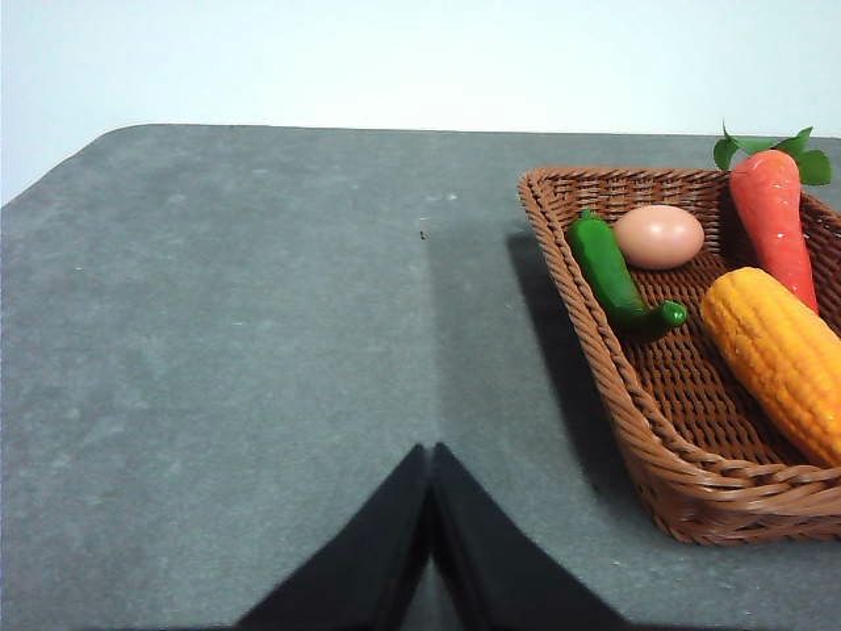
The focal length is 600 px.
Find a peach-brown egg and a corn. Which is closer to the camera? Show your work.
Peach-brown egg: at (657, 237), depth ~ 39.5 cm
Corn: at (778, 356), depth ~ 27.4 cm
Comparison: 27.4 < 39.5
Closer to the camera: corn
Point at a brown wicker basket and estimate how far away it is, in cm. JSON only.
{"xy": [598, 356], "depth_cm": 24.9}
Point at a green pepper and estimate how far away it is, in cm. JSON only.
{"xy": [611, 270], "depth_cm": 36.1}
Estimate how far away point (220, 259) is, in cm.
44.3
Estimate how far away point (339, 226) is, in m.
0.496
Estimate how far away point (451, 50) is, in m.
0.678
